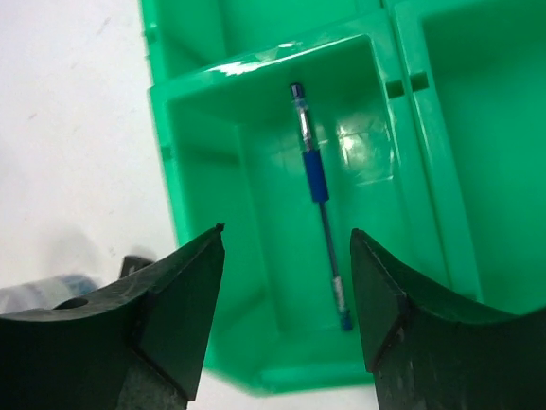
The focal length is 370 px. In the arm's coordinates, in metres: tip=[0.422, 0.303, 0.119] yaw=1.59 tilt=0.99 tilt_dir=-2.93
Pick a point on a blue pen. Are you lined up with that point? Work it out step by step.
Blue pen: at (314, 172)
Going straight down, the gripper lands at: (324, 234)
Offset right in the image ≈ -0.001 m
Offset up in the image ≈ 0.033 m
Image right, in the arm's axes = (cos(yaw), sin(yaw)) = (cos(1.59), sin(1.59)) = (-0.019, 1.000)
Image up, in the arm's axes = (-sin(yaw), cos(yaw)) = (-1.000, -0.019)
Move = offset right · image right + offset up · image up = -0.001 · (-0.019, 1.000) + 0.033 · (-1.000, -0.019) = (-0.033, -0.002) m
Target = tip + move = (0.422, 0.303) + (-0.033, -0.002) = (0.389, 0.301) m
Length of the move = √((-0.033)² + (-0.002)²) = 0.033 m
Lined up (within 0.02 m)? 0.033 ≥ 0.02, so no
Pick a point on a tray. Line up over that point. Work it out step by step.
Tray: at (164, 147)
Going straight down, the gripper lands at: (324, 234)
Offset right in the image ≈ -0.066 m
Offset up in the image ≈ 0.042 m
Image right, in the arm's axes = (cos(yaw), sin(yaw)) = (cos(1.59), sin(1.59)) = (-0.019, 1.000)
Image up, in the arm's axes = (-sin(yaw), cos(yaw)) = (-1.000, -0.019)
Move = offset right · image right + offset up · image up = -0.066 · (-0.019, 1.000) + 0.042 · (-1.000, -0.019) = (-0.041, -0.067) m
Target = tip + move = (0.422, 0.303) + (-0.041, -0.067) = (0.381, 0.236) m
Length of the move = √((-0.041)² + (-0.067)²) = 0.079 m
Lined up already (within 0.02 m)? 0.079 ≥ 0.02, so no
